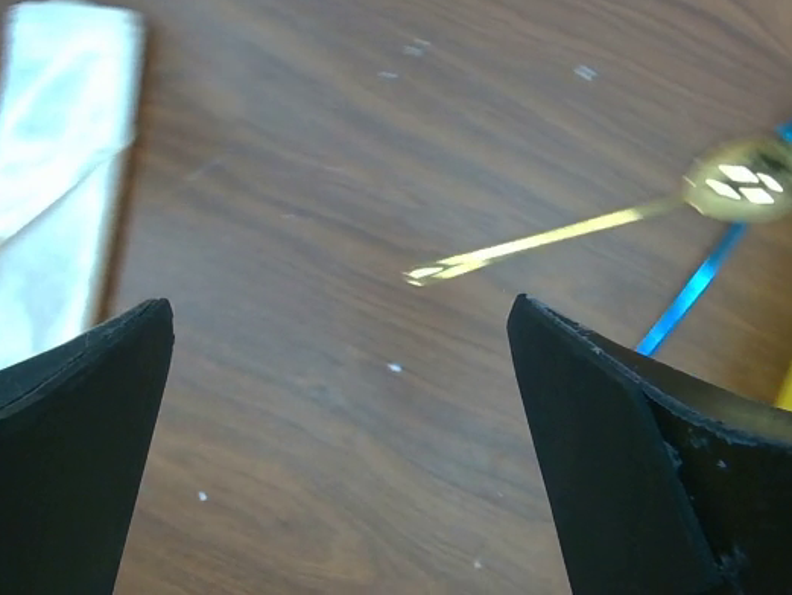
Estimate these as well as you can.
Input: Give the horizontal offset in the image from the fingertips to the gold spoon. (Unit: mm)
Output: right 204 mm
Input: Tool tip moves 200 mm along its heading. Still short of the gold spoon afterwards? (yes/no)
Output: no
